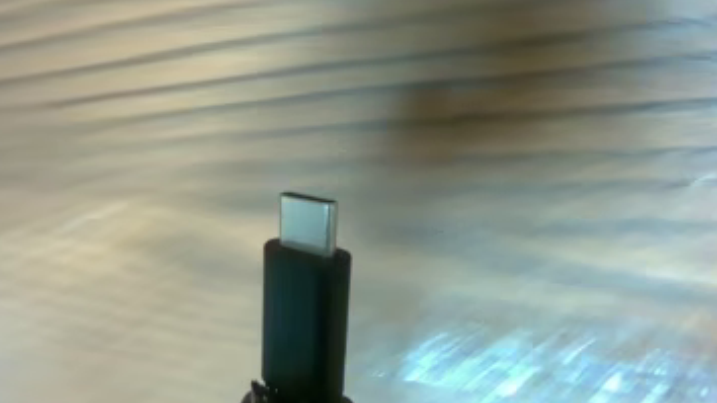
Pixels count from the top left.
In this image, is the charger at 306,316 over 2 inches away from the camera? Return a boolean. true
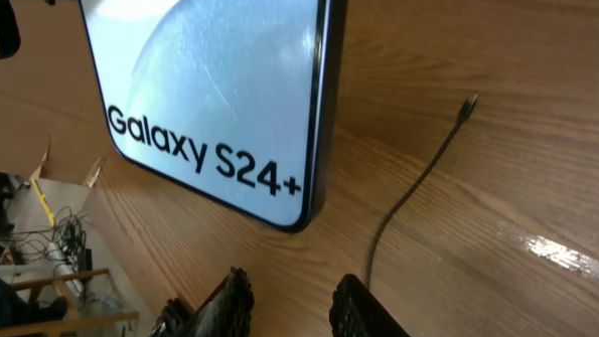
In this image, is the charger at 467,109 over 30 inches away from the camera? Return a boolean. false
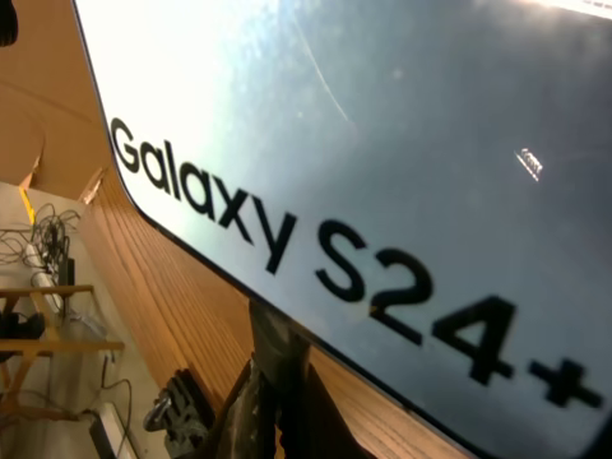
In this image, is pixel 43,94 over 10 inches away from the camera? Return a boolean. true
